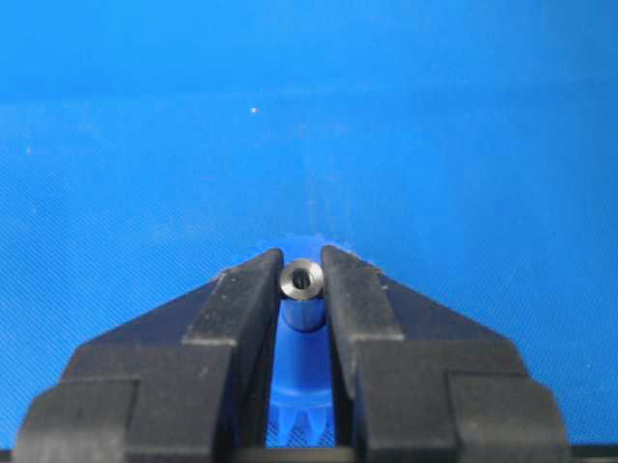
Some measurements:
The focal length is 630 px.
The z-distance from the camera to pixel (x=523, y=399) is 7 cm.
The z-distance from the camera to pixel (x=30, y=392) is 20 cm.
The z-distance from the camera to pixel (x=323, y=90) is 27 cm.
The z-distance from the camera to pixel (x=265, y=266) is 14 cm.
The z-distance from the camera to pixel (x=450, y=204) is 24 cm.
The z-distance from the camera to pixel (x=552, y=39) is 29 cm.
